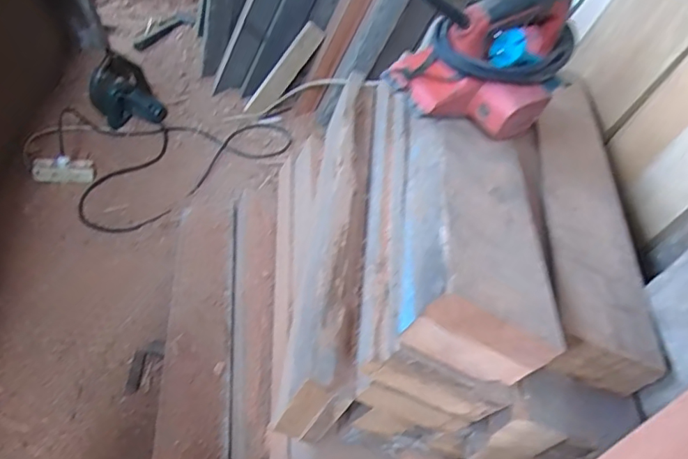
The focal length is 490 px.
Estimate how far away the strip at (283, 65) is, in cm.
158.5
